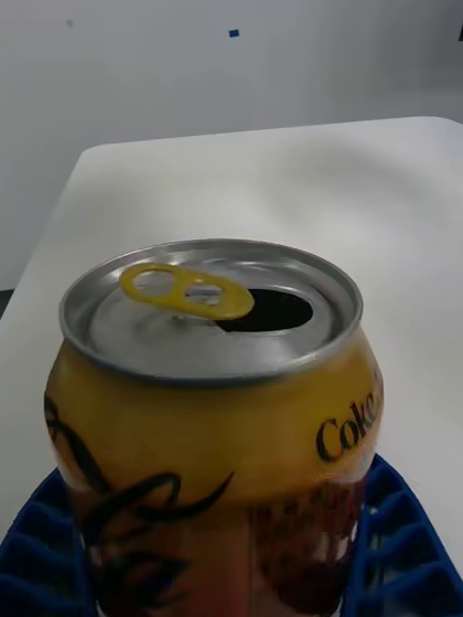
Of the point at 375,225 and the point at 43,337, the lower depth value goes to the point at 43,337.
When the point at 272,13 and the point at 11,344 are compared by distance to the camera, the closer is the point at 11,344.
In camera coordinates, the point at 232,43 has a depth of 123 cm.
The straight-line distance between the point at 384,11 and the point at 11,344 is 140 cm.
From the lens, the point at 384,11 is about 122 cm away.
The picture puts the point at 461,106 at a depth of 140 cm.
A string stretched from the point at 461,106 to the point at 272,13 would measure 68 cm.
